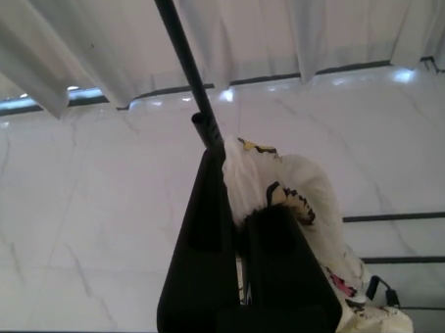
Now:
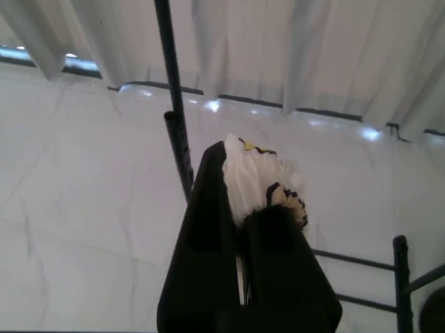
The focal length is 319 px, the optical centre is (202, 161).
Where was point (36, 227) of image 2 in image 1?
[88, 267]
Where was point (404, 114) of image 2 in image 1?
[437, 42]
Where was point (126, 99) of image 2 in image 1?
[138, 115]
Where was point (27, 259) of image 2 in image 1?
[89, 301]
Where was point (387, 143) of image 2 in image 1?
[426, 79]
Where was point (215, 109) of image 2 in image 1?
[230, 98]
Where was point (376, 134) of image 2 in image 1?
[411, 74]
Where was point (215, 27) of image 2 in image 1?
[207, 14]
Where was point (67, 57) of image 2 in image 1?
[69, 91]
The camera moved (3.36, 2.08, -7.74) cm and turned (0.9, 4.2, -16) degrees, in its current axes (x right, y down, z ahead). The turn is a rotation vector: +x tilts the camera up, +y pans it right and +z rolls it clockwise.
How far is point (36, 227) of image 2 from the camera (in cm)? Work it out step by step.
Match in image 1: (88, 267)
Lens distortion: small
Corrected for the turn = (88, 267) rotated by (-0.9, -4.2, 16) degrees = (34, 236)
Disparity in y = 236 - 227 = 9 px, too small to triangulate
Depth by eye ≈ 133.1 cm
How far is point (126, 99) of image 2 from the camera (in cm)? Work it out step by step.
Match in image 1: (138, 115)
Lens distortion: small
Corrected for the turn = (138, 115) rotated by (-0.9, -4.2, 16) degrees = (129, 100)
Disparity in x = 129 - 126 = 3 px, too small to triangulate
Depth by eye ≈ 172.2 cm
